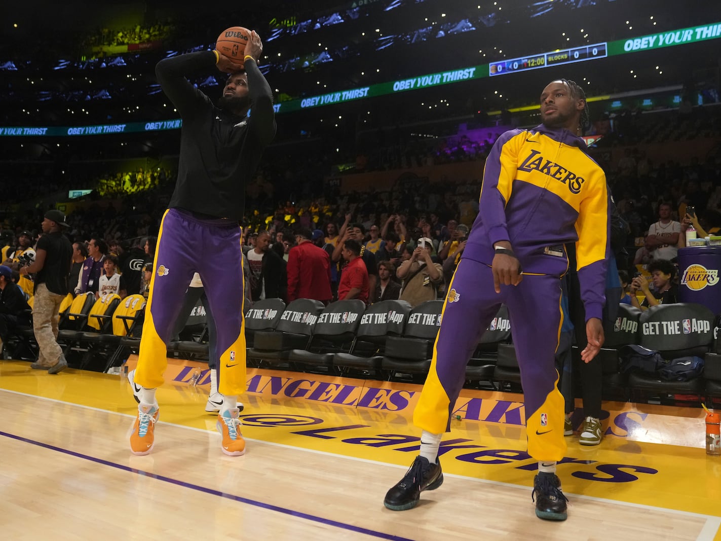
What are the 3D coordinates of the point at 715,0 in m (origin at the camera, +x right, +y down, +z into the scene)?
(10.63, -8.08, 19.21)

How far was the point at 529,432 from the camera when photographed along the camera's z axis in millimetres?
2694

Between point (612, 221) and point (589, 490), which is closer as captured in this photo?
point (589, 490)

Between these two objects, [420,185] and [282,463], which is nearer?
[282,463]

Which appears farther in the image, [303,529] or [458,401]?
[458,401]

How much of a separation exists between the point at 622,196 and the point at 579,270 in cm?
1144

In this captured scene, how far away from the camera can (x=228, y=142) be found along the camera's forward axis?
358 cm

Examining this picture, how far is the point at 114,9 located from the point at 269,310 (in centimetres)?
3159

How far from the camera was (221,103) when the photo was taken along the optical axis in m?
3.73

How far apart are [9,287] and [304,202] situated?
40.1ft

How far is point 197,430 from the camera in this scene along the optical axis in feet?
13.9

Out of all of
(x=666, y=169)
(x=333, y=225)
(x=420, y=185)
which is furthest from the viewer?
(x=420, y=185)

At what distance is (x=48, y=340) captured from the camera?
7.33 m

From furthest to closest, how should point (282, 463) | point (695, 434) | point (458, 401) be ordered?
point (458, 401)
point (695, 434)
point (282, 463)

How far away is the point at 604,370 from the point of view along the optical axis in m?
4.43

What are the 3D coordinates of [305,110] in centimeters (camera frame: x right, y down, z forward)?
(-221, -646, 2625)

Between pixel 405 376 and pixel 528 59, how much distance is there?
53.3 ft

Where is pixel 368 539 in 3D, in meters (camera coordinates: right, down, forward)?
(0.03, 0.94, 2.25)

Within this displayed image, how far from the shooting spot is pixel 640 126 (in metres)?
17.1

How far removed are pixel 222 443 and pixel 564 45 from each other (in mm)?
21508

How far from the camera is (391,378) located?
5.78 meters

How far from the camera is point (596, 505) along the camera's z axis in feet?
8.97

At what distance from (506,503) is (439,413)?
476 millimetres
